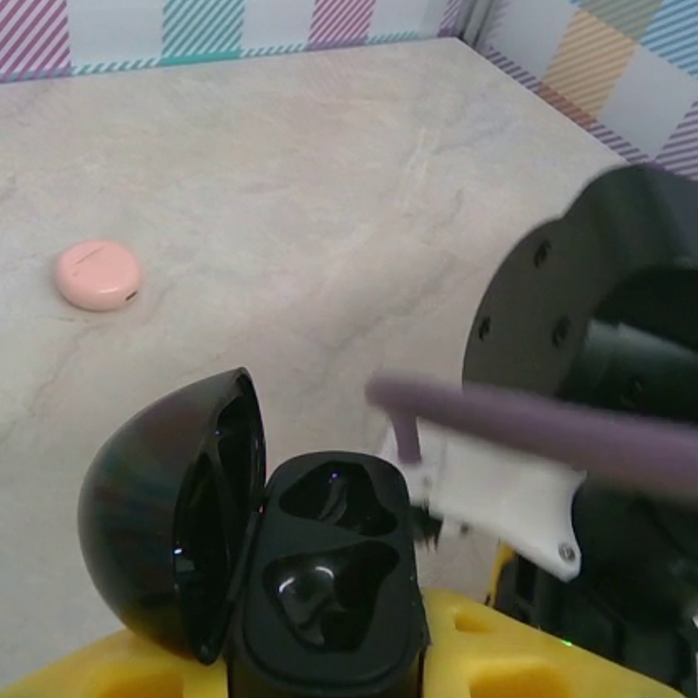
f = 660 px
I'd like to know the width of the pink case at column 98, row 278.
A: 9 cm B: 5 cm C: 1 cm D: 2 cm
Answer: B
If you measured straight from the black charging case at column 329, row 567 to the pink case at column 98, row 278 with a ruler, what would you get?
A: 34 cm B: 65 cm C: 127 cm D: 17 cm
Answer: A
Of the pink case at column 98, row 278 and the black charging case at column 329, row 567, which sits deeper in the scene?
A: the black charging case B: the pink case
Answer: B
